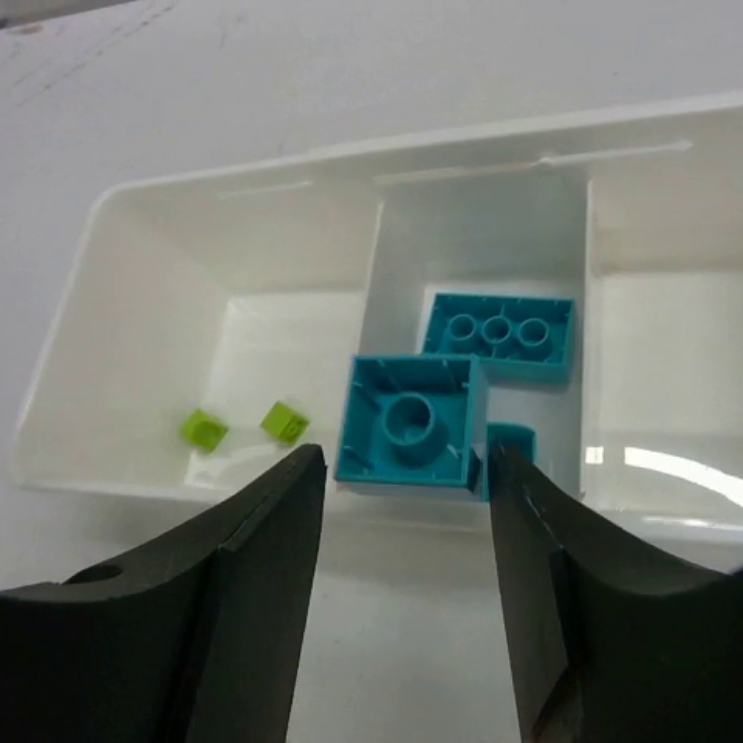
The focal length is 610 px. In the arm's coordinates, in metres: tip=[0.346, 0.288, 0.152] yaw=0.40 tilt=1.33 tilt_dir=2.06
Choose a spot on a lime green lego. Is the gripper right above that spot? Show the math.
Lime green lego: pixel (285, 424)
Where the gripper would land: (514, 542)
Gap right in the picture ≈ -0.103 m
Gap up in the picture ≈ 0.059 m
Picture right, in the arm's axes = (cos(yaw), sin(yaw)) = (cos(0.40), sin(0.40)) = (0.921, 0.389)
Picture up, in the arm's axes = (-sin(yaw), cos(yaw)) = (-0.389, 0.921)
Move = gap right * picture right + gap up * picture up = -0.103 * (0.921, 0.389) + 0.059 * (-0.389, 0.921) = (-0.118, 0.014) m
Goal = tip + move = (0.346, 0.288) + (-0.118, 0.014) = (0.228, 0.302) m
Length of the move = sqrt((-0.118)^2 + 0.014^2) = 0.119 m
Lined up (within 0.02 m)? 0.119 >= 0.02, so no
